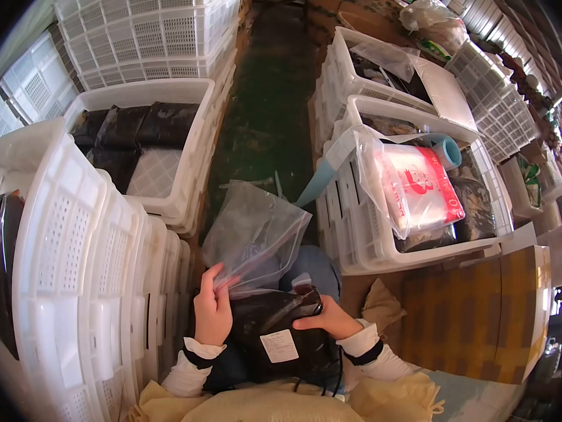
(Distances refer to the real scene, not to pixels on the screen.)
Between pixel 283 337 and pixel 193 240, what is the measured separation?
0.489m

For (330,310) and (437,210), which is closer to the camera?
(330,310)

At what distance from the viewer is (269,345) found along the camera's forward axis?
304 mm

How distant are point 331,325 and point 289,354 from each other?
0.088m

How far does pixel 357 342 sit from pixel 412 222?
0.235 metres

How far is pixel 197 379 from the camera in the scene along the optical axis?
25.2 centimetres

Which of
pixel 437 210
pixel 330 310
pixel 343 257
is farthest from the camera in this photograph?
pixel 343 257

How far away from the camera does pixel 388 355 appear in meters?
0.287

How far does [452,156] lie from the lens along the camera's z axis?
43.9 cm

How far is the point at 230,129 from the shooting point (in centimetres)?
101.6

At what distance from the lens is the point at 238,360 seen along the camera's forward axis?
0.333 m

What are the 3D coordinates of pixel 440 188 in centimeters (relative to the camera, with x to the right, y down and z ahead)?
(37.5, -5.5, 40.7)

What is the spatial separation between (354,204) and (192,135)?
1.341ft

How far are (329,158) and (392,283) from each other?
0.546 meters

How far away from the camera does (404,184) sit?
38.1 cm

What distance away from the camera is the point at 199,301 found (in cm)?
29.2

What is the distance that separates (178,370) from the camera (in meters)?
0.251

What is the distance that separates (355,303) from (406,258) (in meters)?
0.421

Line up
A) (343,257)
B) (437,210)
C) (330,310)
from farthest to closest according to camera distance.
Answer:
(343,257) > (437,210) > (330,310)

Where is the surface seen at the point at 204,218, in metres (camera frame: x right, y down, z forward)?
(-0.305, 0.028, 0.822)

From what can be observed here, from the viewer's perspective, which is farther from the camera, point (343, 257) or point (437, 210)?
point (343, 257)

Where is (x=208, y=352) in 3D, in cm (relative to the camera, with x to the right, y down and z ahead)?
(-11.0, 20.9, 25.9)
